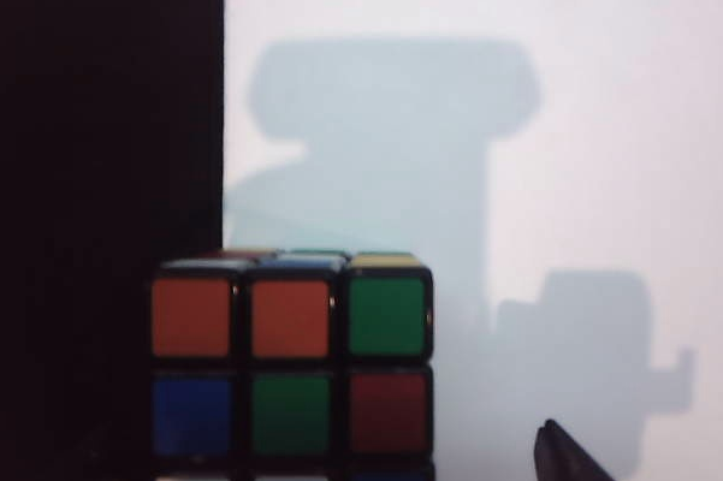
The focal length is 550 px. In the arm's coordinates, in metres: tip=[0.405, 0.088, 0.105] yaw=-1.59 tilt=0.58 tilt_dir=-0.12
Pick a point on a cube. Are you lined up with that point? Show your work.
Cube: pixel (291, 402)
Spot straight below the gripper: (339, 417)
Gap right in the image ≈ -0.010 m
Gap up in the image ≈ 0.003 m
Image right, in the arm's axes = (cos(yaw), sin(yaw)) = (cos(-1.59), sin(-1.59)) = (-0.019, -1.000)
Image up, in the arm's axes = (-sin(yaw), cos(yaw)) = (1.000, -0.019)
Move = gap right × image right + gap up × image up = -0.010 × (-0.019, -1.000) + 0.003 × (1.000, -0.019) = (0.003, 0.010) m
Goal = tip + move = (0.405, 0.088) + (0.003, 0.010) = (0.408, 0.098) m
Length of the move = √(0.003² + 0.010²) = 0.010 m
Lined up (within 0.02 m)? 0.010 < 0.02, so yes
